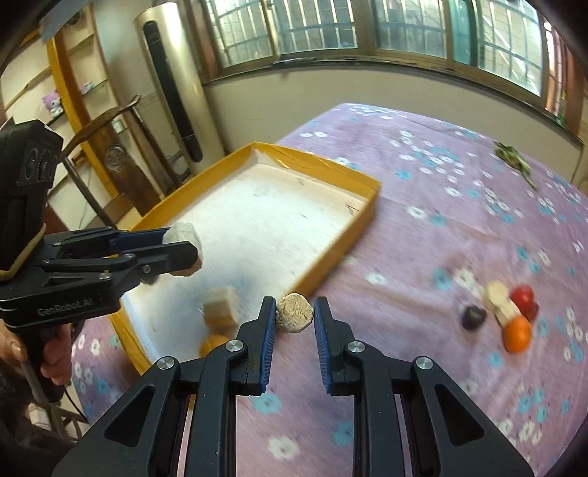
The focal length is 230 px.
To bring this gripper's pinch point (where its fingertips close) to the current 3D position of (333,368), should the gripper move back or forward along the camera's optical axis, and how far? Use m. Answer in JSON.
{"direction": "back", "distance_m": 0.059}

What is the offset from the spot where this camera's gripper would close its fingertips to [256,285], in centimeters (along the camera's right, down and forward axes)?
(-3.7, 0.4, 9.6)

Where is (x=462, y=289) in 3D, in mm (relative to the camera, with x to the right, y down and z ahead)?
(172, 45, 178)

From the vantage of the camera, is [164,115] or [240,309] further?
[164,115]

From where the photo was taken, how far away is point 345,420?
0.433 ft

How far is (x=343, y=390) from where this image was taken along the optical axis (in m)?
0.065

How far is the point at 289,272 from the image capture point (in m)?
0.231

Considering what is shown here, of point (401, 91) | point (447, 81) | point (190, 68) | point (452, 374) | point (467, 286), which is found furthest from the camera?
point (190, 68)

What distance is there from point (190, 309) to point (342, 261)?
0.168m

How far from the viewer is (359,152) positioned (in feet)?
1.217

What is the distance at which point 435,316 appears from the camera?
0.170m

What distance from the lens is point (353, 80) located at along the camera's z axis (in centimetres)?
97.5

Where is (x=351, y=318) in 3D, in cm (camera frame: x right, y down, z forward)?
(5.2, 6.5, 18.9)

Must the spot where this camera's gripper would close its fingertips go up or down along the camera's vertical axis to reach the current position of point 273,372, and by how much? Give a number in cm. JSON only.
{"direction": "down", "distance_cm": 7.1}

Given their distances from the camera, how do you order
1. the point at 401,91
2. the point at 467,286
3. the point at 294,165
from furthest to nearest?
the point at 401,91
the point at 294,165
the point at 467,286

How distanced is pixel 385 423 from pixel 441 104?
1297 millimetres

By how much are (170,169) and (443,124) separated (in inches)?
41.16

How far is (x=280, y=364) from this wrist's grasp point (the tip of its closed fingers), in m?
0.078

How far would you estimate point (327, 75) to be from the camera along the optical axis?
102.7 centimetres

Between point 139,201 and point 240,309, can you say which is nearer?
point 240,309

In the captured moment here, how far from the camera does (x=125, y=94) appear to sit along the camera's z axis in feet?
3.731

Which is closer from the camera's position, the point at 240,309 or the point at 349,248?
the point at 240,309

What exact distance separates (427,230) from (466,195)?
0.118m

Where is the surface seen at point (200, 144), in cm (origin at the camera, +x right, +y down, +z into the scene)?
(-74.9, -82.3, 161.6)

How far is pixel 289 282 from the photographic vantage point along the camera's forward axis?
223mm

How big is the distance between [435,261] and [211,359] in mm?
228

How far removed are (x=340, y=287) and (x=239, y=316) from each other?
0.326ft
